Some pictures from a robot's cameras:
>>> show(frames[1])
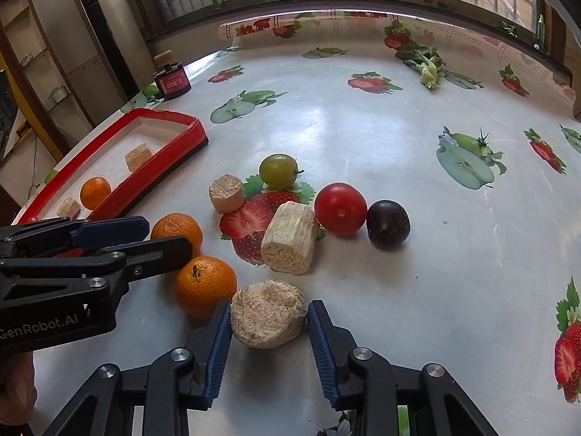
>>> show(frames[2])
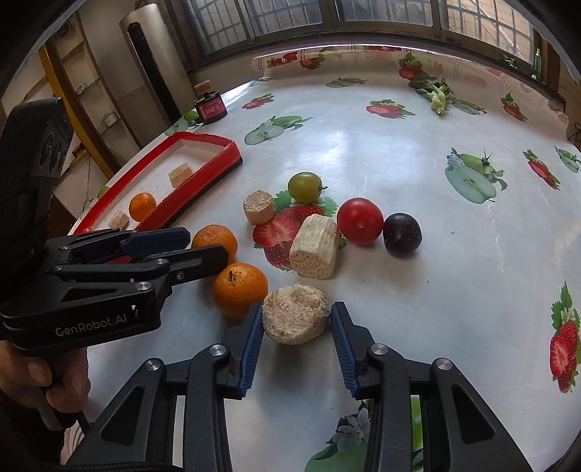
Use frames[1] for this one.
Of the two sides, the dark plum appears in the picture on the right.
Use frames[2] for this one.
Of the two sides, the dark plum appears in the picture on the right.
